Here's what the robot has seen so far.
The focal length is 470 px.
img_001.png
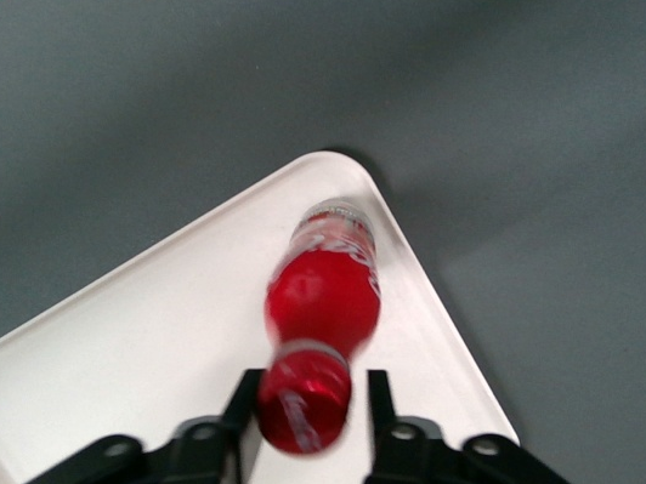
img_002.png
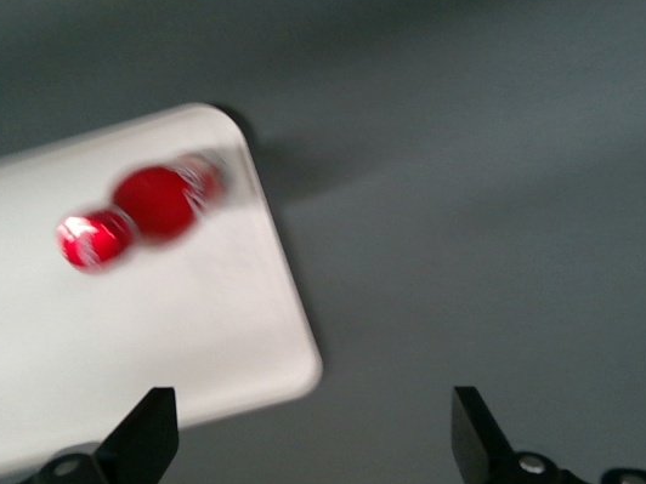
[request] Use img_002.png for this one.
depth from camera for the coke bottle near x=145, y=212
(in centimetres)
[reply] About 24.1 centimetres from the camera.
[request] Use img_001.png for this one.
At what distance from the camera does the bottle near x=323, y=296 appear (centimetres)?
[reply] It's about 17.8 centimetres away.
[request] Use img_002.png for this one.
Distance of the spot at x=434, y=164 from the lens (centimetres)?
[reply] Somewhere near 37.6 centimetres.
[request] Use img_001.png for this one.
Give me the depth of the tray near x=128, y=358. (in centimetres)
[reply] It's roughly 33.2 centimetres from the lens.
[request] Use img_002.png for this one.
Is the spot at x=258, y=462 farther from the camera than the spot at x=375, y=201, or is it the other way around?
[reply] The spot at x=258, y=462 is farther.
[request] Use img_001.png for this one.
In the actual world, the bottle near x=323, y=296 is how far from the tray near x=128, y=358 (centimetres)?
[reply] Somewhere around 21.5 centimetres.
